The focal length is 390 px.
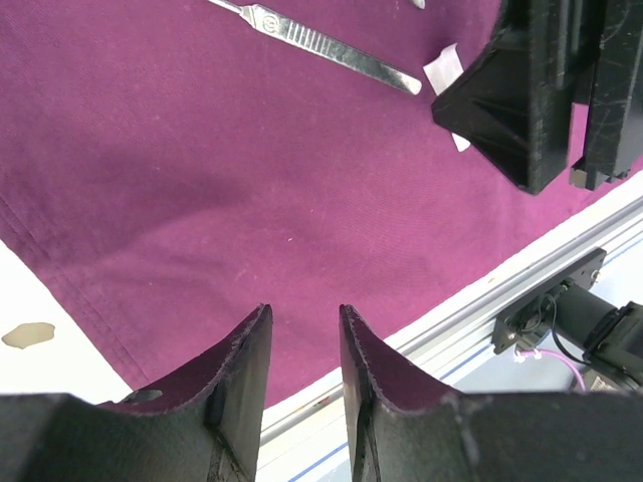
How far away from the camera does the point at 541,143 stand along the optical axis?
14.5cm

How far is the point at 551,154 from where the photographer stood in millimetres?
153

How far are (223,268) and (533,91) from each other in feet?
0.52

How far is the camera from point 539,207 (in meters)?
0.36

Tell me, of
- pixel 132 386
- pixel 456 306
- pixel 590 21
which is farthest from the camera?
pixel 456 306

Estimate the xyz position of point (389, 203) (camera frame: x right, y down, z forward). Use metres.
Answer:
(0.039, -0.026, 0.251)

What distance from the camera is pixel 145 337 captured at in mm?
200

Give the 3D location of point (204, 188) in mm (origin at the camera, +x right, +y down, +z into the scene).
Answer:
(-57, -26, 179)

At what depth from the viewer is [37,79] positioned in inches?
5.08

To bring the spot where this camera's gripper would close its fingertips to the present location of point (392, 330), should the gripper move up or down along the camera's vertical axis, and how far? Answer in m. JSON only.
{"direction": "down", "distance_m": 0.048}

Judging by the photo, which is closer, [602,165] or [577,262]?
[602,165]

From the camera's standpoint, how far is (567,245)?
0.46 m

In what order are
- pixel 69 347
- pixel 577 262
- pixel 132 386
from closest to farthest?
pixel 69 347 → pixel 132 386 → pixel 577 262

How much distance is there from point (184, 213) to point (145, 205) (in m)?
0.02

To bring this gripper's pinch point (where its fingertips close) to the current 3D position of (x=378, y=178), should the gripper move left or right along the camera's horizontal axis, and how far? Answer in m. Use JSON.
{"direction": "right", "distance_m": 0.038}

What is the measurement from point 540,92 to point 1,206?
19.4 cm

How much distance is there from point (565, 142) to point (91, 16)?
17.9 centimetres

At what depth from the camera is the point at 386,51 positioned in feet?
0.65

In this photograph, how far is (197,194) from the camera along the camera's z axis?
0.585 feet

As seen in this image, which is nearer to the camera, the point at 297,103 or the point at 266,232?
the point at 297,103

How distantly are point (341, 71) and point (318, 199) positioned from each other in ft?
0.22

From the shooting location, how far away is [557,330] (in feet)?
1.52

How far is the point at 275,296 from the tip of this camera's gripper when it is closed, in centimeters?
9.0

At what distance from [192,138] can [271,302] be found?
110 millimetres

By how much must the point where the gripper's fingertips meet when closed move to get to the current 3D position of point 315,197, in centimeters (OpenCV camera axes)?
(0.2, -5.0, 6.8)

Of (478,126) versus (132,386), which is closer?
(478,126)

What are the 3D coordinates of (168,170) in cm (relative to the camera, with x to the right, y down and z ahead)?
(-6.8, -3.2, 16.6)
